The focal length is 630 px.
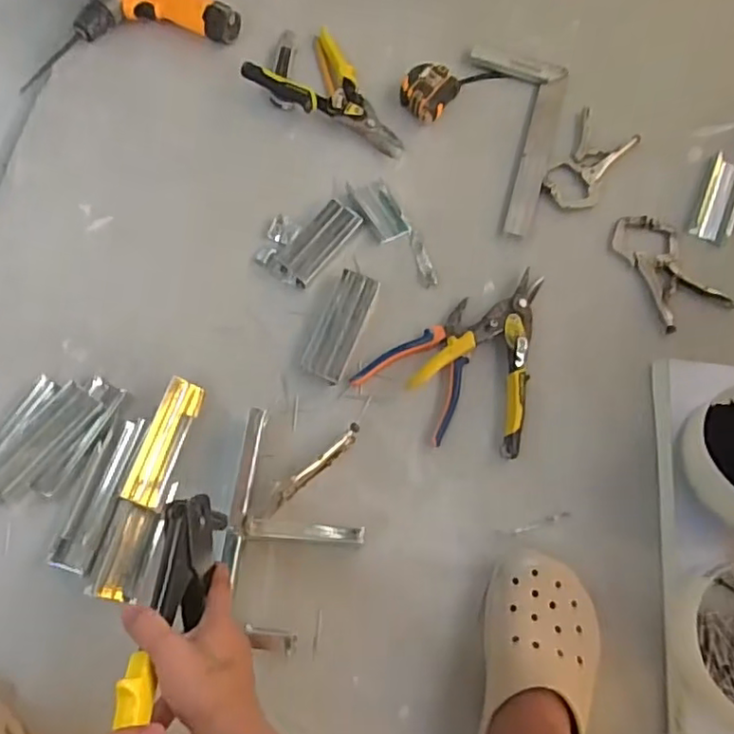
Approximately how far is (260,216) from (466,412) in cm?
36.4

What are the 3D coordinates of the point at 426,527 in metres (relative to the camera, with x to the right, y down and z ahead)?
(0.065, 0.175, 0.686)

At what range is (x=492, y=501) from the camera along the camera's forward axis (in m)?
0.693

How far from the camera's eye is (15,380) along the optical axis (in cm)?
73.8

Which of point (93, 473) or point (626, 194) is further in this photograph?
point (626, 194)

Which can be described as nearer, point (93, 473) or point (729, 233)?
point (93, 473)

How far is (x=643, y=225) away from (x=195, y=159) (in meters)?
0.604

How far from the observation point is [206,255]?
804 millimetres

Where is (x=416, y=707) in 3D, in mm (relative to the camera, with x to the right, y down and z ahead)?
(50, 340, 628)

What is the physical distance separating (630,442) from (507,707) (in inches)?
12.76

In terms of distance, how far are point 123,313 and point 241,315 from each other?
0.145m

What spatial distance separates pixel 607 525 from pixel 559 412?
0.437 ft

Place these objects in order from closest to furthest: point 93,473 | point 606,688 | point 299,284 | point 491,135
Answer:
point 606,688 < point 93,473 < point 299,284 < point 491,135

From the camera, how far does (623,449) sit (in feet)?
2.389

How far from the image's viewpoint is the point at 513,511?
0.691 m

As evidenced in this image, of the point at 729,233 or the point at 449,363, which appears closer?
the point at 449,363

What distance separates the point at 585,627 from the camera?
0.622 meters

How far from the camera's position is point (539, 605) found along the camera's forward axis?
61.7cm

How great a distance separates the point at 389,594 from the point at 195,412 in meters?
0.293

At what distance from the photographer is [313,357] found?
75.3 cm

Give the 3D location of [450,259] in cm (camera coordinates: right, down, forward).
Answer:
(10.8, -13.8, 80.7)

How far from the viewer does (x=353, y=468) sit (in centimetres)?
71.0

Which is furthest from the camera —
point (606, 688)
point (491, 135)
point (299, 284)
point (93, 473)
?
point (491, 135)
